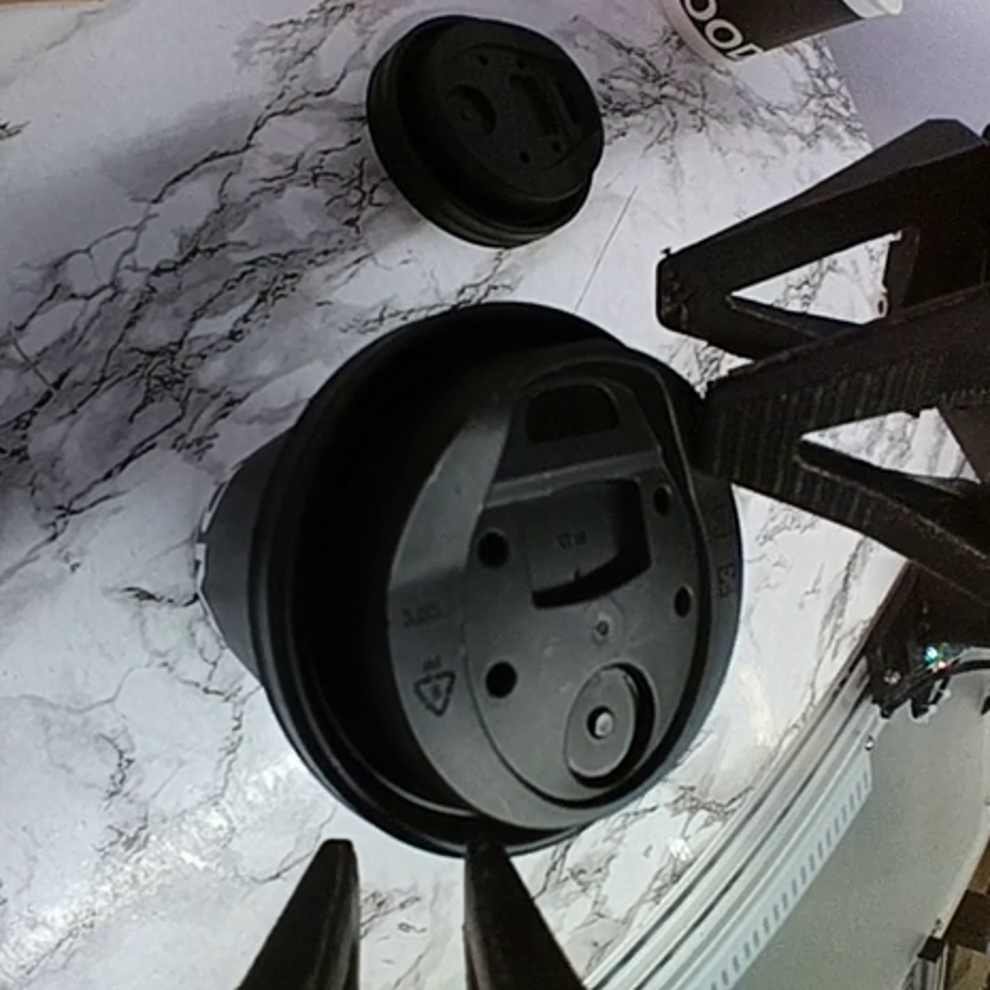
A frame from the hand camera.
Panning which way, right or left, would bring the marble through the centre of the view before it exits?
left
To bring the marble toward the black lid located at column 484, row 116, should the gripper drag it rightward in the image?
yes
